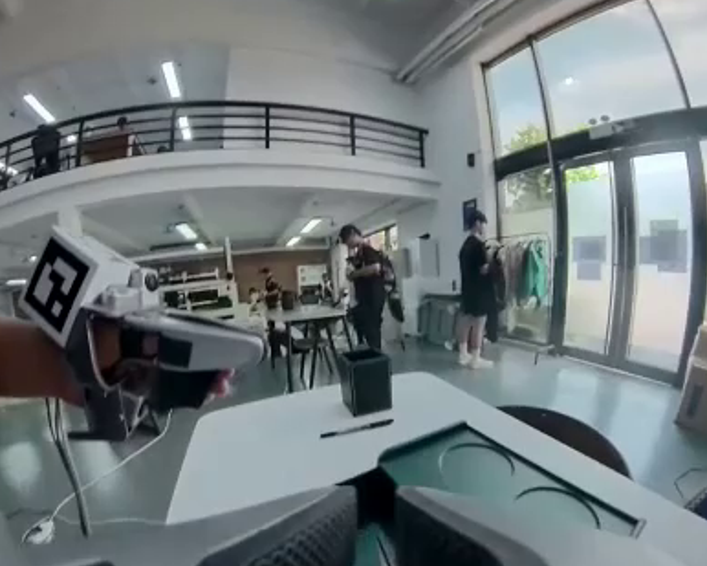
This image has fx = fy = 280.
From where this photo was taken, how far away is point (370, 127) (m)? Tell me briefly.
4.50 metres.
What's the distance from my viewpoint to point (213, 185) (m)? Tell me briefly.
Maybe 3.37 metres.
How much distance lies between point (522, 206) and point (473, 361), point to point (m)? Tell me briefly.
That's roughly 2.32 metres.
What's the depth of point (178, 330) in this frame (m)? Tell me briefly.
It's roughly 0.18 metres from the lens.
What's the distance to point (522, 206) from the camera position (m)? Tell me briefly.
Point (522, 206) sits about 3.51 metres away.
dist point (178, 330) to point (348, 402) (m)? Tell me briefly.
roughly 0.42 metres
